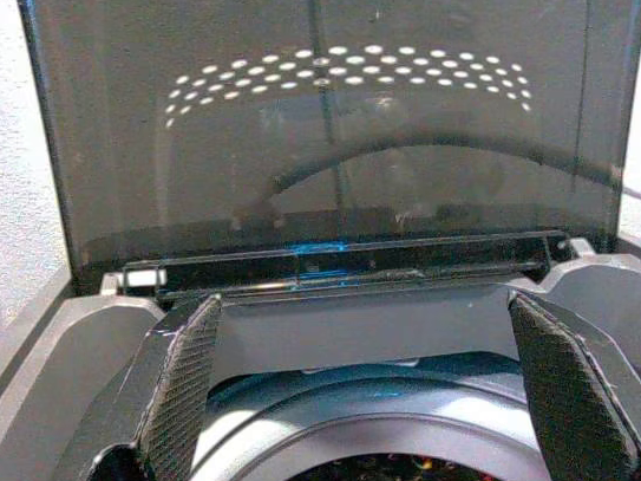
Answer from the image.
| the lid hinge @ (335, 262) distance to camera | 0.37 meters |
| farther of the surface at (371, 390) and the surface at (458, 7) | The surface at (371, 390) |
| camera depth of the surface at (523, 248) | 0.39 meters |
